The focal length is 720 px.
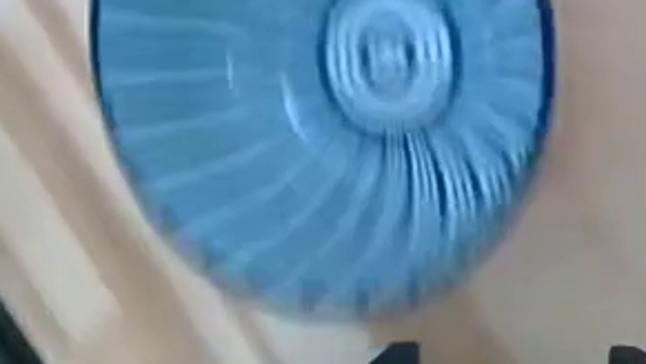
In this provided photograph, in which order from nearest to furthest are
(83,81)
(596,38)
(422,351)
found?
(596,38) < (422,351) < (83,81)

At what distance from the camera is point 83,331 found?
11.78 inches

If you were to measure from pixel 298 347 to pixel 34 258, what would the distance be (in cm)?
12.1

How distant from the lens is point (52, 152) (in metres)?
0.292

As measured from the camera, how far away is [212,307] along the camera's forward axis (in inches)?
10.48

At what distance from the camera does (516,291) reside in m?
0.209

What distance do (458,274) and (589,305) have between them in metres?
0.041

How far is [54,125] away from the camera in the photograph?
0.289 m

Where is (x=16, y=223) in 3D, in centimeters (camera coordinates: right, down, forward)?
(-11.9, 1.7, 30.7)

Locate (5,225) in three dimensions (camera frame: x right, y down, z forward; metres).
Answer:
(-0.124, 0.018, 0.310)

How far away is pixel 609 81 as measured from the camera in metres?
0.187

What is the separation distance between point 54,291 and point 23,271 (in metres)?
0.017

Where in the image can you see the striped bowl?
[325,72]

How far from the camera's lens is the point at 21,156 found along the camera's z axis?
0.300 metres

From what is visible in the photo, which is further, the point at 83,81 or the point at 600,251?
the point at 83,81

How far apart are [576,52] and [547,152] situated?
0.028m

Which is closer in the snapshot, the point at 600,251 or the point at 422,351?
the point at 600,251

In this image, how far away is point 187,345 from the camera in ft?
0.900
